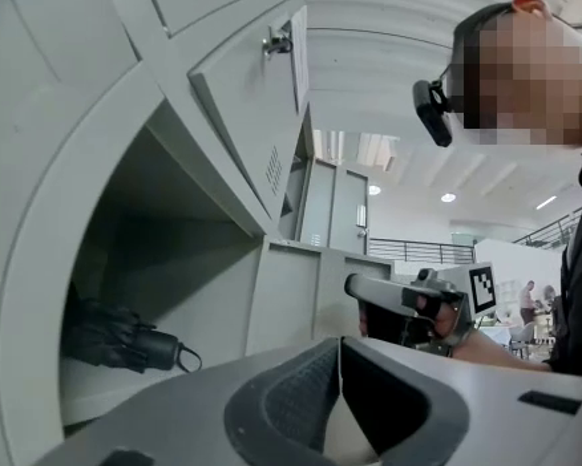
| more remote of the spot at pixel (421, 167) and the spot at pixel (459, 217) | the spot at pixel (459, 217) |
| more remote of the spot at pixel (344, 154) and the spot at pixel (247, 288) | the spot at pixel (344, 154) |
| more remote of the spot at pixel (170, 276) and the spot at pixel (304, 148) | the spot at pixel (304, 148) |
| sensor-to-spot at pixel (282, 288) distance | 32.3 cm |
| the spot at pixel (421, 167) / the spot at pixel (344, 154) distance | 190.2 cm |
